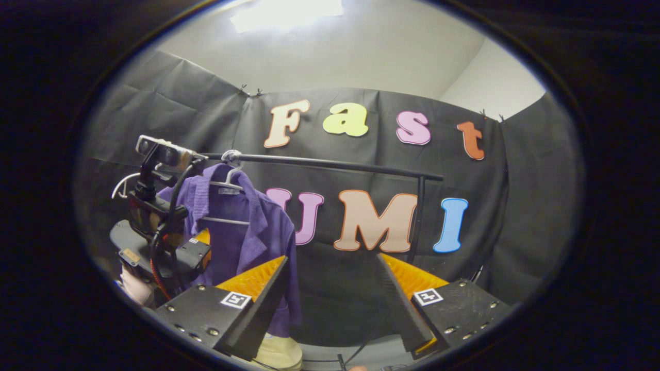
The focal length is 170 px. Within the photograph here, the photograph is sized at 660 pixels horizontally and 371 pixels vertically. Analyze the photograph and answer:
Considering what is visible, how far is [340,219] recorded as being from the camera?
751 millimetres

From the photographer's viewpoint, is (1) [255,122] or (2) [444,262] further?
(1) [255,122]

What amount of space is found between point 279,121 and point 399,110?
0.724 m

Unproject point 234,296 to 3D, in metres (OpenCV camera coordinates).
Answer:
(-0.051, 0.064, 0.058)

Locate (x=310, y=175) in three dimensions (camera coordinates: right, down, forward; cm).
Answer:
(-10.3, -7.9, 81.1)

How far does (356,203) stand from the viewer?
2.381 ft

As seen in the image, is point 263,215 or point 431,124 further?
point 431,124

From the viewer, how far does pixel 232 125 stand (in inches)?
34.55

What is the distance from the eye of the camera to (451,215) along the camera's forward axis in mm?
636

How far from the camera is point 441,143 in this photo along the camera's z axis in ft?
2.324

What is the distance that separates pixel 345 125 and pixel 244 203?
2.232ft

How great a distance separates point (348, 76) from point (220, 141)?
1090mm

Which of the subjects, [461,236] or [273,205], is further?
[461,236]

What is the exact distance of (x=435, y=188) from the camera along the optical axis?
67.9cm

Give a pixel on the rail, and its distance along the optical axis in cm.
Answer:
[330, 163], 36.7 cm

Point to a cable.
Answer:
(316, 360)

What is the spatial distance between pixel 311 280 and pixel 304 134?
2.903ft

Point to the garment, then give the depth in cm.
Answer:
(247,231), 37.5 cm

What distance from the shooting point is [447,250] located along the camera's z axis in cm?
61.9

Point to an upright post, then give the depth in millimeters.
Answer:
(418,222), 352 millimeters

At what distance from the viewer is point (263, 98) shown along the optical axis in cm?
99.5
